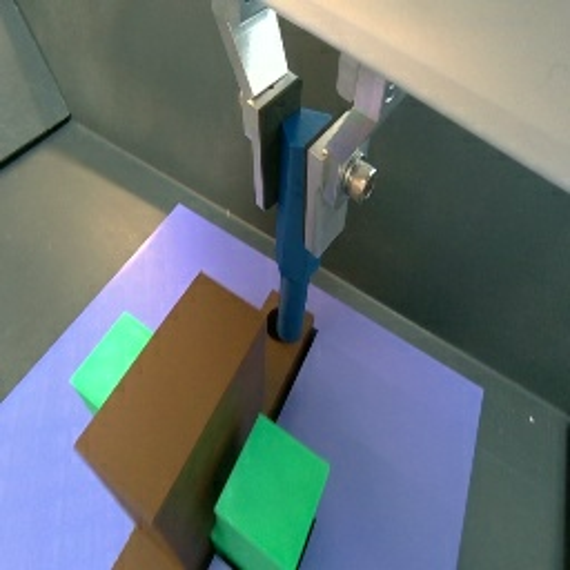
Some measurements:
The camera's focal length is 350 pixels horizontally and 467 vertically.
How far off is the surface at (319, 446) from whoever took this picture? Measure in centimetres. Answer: about 18 centimeters
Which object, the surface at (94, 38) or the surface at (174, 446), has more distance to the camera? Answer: the surface at (94, 38)
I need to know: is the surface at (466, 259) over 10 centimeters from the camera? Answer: yes
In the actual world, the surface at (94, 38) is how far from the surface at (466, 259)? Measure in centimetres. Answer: about 38 centimeters
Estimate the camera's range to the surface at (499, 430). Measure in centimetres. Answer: about 25 centimeters
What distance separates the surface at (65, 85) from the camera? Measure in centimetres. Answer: about 39 centimeters
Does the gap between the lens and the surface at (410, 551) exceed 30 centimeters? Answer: no
